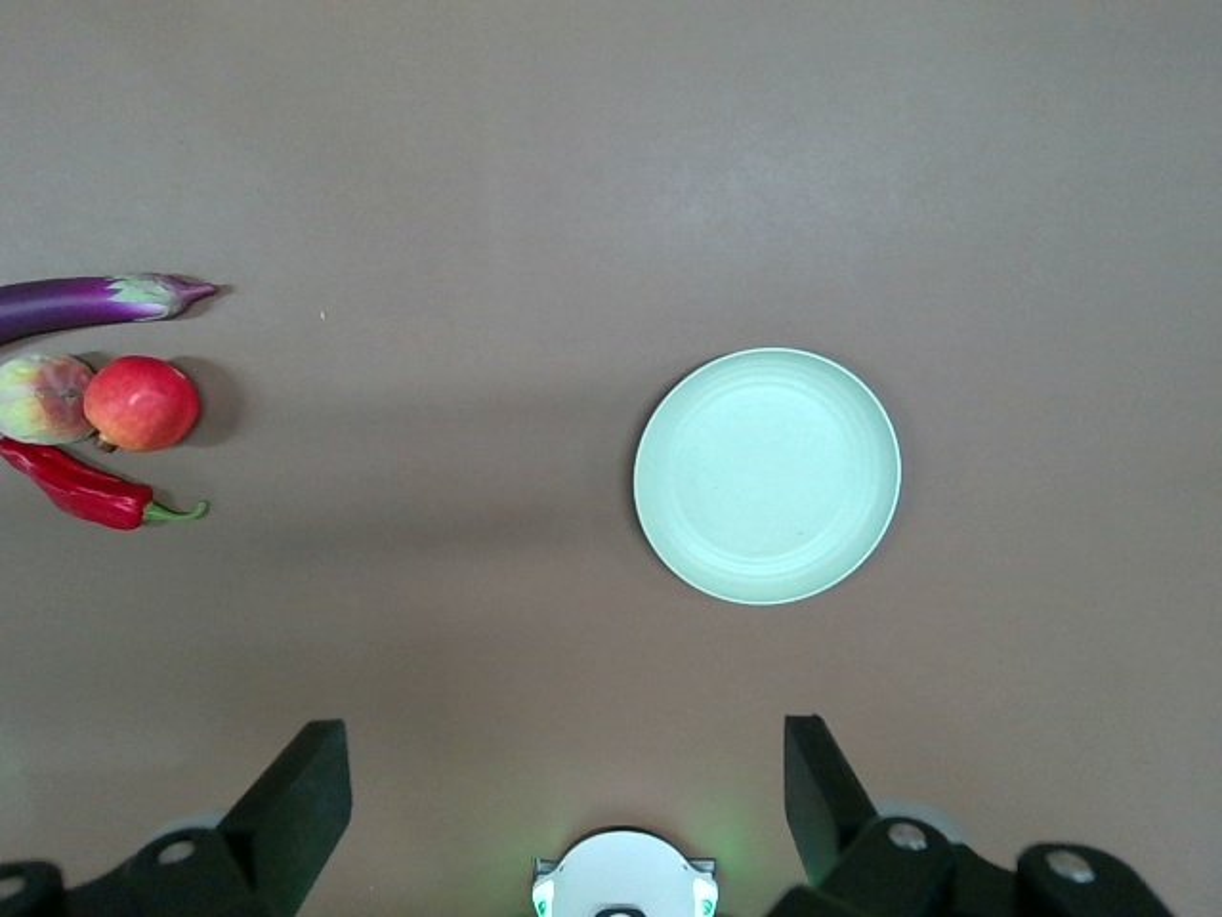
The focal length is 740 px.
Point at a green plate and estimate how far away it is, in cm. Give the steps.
Pixel: (766, 478)
Endpoints: (673, 570), (861, 382)
Size in the image = √((861 − 673)² + (570 − 382)²) = 266 px
True size ≈ 22.5 cm
Distance from the camera = focal length × true size / size in the image = 740 × 22.5 / 266 = 62.6 cm
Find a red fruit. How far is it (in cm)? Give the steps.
Pixel: (142, 405)
Endpoints: (142, 356), (142, 449)
Size in the image = 449 − 356 = 93 px
True size ≈ 7.6 cm
Distance from the camera = focal length × true size / size in the image = 740 × 7.6 / 93 = 60.5 cm
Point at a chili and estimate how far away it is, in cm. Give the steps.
Pixel: (90, 495)
Endpoints: (87, 520), (104, 472)
Size in the image = √((104 − 87)² + (520 − 472)²) = 51 px
True size ≈ 4.5 cm
Distance from the camera = focal length × true size / size in the image = 740 × 4.5 / 51 = 65.3 cm
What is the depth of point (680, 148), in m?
0.59
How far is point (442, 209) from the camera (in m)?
0.60
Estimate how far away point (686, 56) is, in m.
0.57
